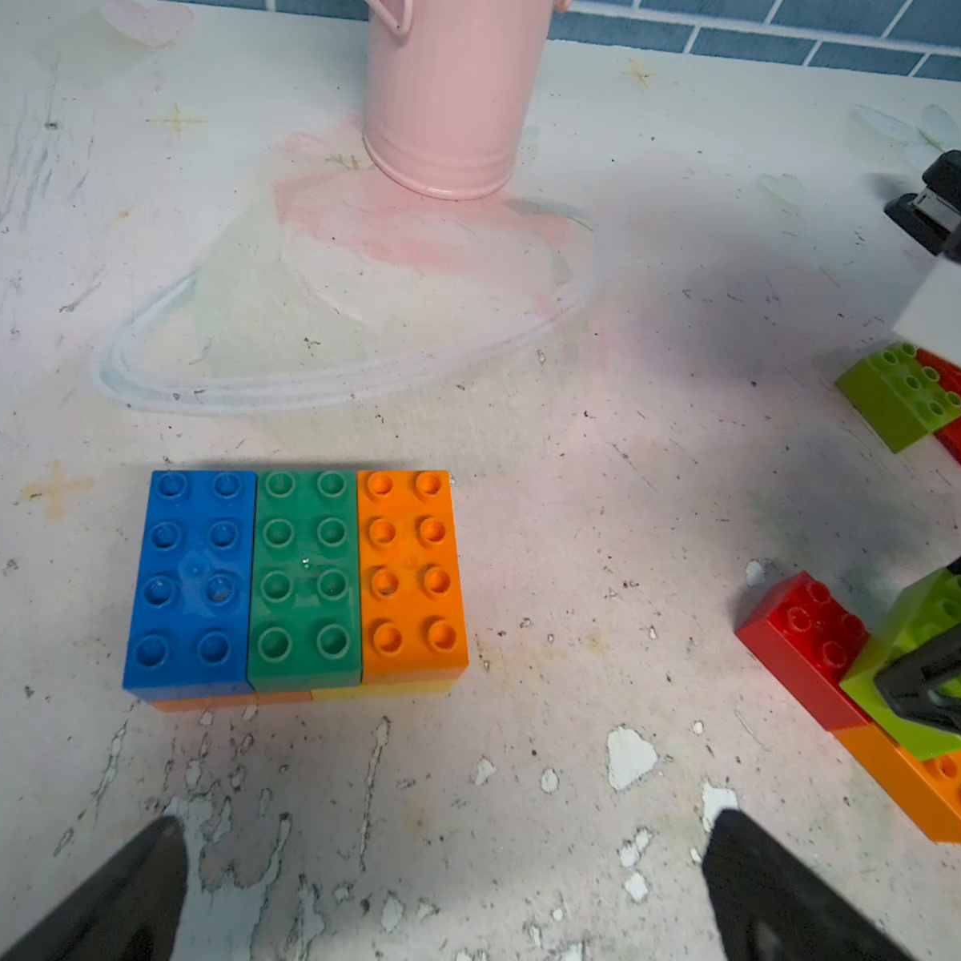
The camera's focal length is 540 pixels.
### hey, in this photo is the orange brick near 408,555 on the left or right side of the block near 798,632?
left

### Which direction, right or left, gets the blue brick near 189,629 over to the orange brick near 408,555?
right

### if the fingers only open to 70 mm, is the orange brick near 408,555 too wide for them?
no

